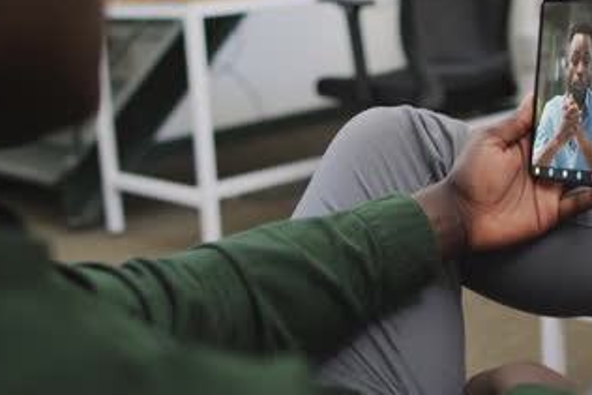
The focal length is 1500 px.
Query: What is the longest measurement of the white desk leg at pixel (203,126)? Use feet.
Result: Approximately 2.3 feet
